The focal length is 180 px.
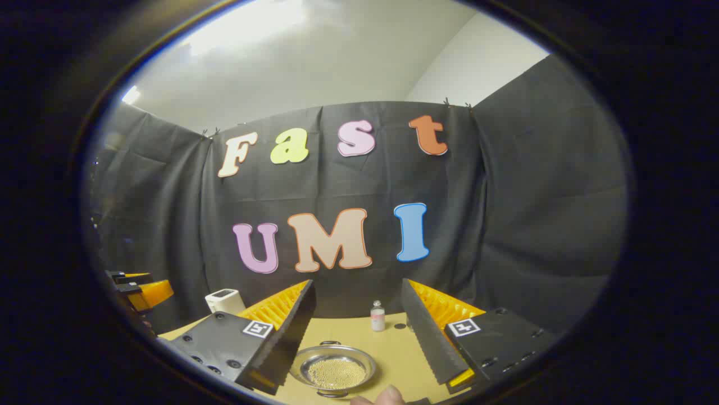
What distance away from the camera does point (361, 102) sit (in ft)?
2.907

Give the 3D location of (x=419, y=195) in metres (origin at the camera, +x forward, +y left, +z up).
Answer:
(0.846, -0.288, 0.065)

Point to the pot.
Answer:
(336, 368)

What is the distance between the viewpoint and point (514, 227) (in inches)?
24.07

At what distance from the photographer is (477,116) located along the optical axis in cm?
83.2

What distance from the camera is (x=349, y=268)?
80.0 centimetres

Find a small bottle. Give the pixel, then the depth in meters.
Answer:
(378, 316), 0.624 meters

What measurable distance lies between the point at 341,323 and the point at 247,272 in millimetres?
554

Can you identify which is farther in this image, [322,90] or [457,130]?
[322,90]

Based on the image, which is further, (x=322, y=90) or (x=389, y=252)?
(x=322, y=90)

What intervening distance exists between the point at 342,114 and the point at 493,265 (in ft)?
3.999

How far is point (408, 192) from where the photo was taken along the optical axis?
0.845 metres

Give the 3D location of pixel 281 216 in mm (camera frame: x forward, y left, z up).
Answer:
(798, 372, -49)

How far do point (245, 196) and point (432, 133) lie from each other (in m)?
1.067

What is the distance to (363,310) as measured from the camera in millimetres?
787

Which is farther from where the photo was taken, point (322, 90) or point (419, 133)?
point (322, 90)

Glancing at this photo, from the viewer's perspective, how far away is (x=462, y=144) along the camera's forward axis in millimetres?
865

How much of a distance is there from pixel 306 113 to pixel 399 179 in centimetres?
65.6

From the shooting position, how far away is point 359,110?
34.73 inches
